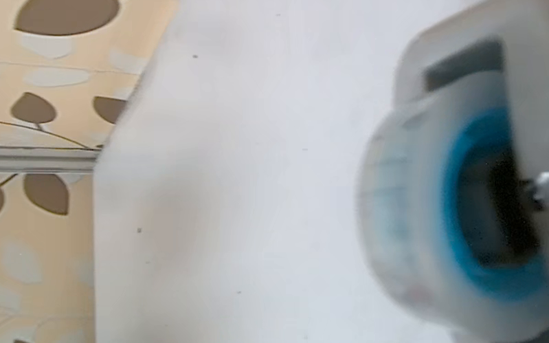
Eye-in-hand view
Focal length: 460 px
Q1. Out of the tape roll at (405, 211) and the spot at (280, 121), which is closer in?
A. the spot at (280, 121)
B. the tape roll at (405, 211)
A1. B.

Q2. Out of the spot at (528, 11) and the spot at (275, 50), which is closer in?
A. the spot at (275, 50)
B. the spot at (528, 11)
A2. B.

Q3. Out of the spot at (25, 69) and the spot at (18, 9), which is closer in?
A. the spot at (25, 69)
B. the spot at (18, 9)
A3. B.

Q4. Out of the spot at (534, 133) and the spot at (123, 130), which is closer in?
A. the spot at (123, 130)
B. the spot at (534, 133)
A4. B.

